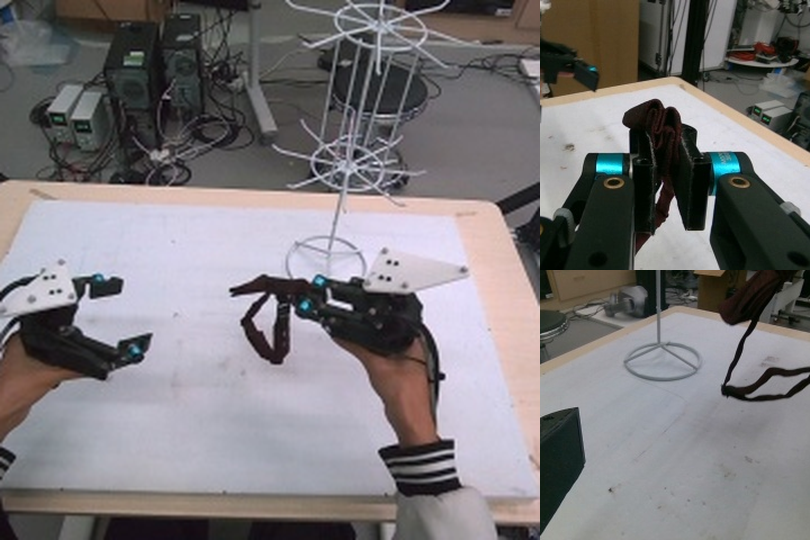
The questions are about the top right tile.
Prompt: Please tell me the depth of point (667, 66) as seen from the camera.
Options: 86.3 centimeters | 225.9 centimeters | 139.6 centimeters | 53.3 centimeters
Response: 139.6 centimeters

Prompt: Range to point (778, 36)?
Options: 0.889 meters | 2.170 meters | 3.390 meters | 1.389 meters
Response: 3.390 meters

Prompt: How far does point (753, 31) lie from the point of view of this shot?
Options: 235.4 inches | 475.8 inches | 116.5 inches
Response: 116.5 inches

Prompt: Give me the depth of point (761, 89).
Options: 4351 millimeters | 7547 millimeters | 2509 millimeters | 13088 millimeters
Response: 2509 millimeters

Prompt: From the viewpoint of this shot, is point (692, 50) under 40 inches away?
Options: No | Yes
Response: No

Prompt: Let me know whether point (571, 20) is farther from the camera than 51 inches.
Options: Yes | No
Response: Yes

